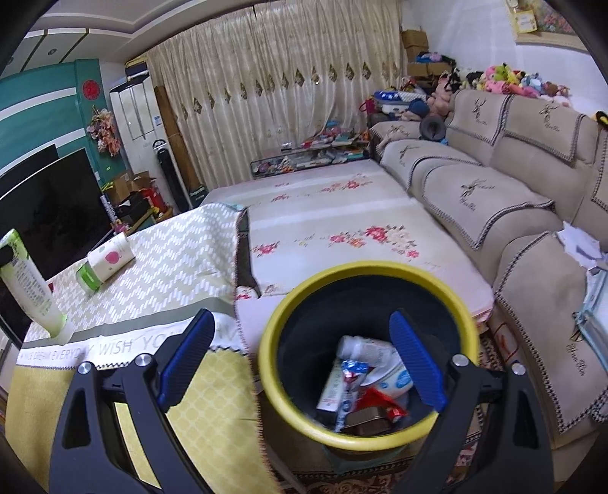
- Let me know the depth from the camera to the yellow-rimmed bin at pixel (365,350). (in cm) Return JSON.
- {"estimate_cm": 33}
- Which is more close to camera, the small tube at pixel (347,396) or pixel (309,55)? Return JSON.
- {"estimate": "small tube at pixel (347,396)"}
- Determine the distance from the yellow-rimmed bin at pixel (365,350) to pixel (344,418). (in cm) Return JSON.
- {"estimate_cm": 11}
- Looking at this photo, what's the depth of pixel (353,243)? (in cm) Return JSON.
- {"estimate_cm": 115}
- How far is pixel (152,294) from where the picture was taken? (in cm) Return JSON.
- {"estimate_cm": 27}
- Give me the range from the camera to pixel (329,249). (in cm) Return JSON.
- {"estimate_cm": 115}
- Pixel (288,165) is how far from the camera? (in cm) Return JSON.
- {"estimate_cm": 239}
